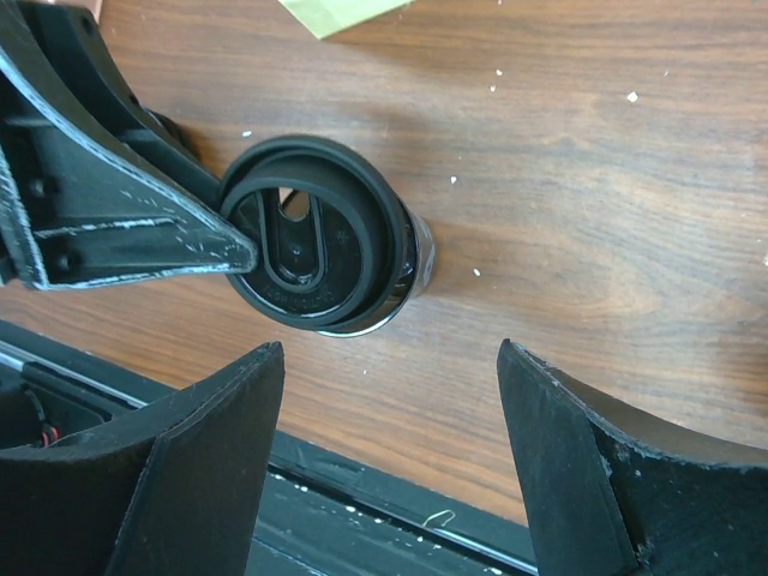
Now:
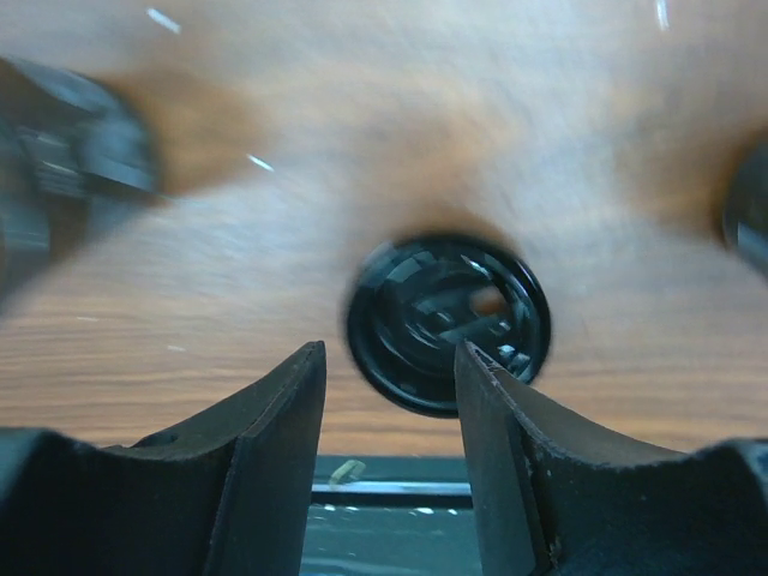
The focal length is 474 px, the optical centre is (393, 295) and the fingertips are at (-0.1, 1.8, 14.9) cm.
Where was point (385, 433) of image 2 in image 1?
[488, 490]
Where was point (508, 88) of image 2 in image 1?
[654, 277]
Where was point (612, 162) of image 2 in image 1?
[717, 347]
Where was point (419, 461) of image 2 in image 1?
[504, 525]
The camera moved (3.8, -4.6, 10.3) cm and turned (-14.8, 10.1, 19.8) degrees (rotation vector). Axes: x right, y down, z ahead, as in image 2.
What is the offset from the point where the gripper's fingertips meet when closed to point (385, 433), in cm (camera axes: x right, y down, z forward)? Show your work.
Match in image 1: (488, 490)
Lens distortion: small
With the camera's turn undone = (488, 490) rotated by (14.8, -10.1, -19.8) degrees = (436, 331)
Parallax in y = 331 - 433 = -102 px
Pixels from centre = 331 - 295 = 36 px
Depth = (focal length × move down - pixels from centre × move ahead) / parallax = (474 × (-4.6) - 36 × 10.3) / (-102) = (-2180.4 - 370.8) / (-102) = -2551.2 / (-102) = 25.0 cm
Right of the camera = (x - centre x) × depth / focal length = (385 - 393) × 25.0 / 474 = -0.4 cm
Down from the camera = (y - centre y) × depth / focal length = (433 - 295) × 25.0 / 474 = 7.3 cm
Offset = (right, down, depth) - fingertips = (-0.4, 7.3, 25.0) - (-0.1, 1.8, 14.9) = (-0.3, 5.5, 10.1) cm
Between the fingers? no
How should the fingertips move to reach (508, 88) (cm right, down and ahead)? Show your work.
Match in image 1: (654, 277)
Lens distortion: small, but the shift is too small to rely on once the turn is undone
Estimated depth ≈ 18.2 cm
Right of the camera = (x - centre x) × depth / focal length = (508 - 393) × 18.2 / 474 = 4.4 cm
Down from the camera = (y - centre y) × depth / focal length = (88 - 295) × 18.2 / 474 = -7.9 cm
Offset = (right, down, depth) - fingertips = (4.4, -7.9, 18.2) - (-0.1, 1.8, 14.9) = (4.5, -9.7, 3.3) cm
Between the fingers? no
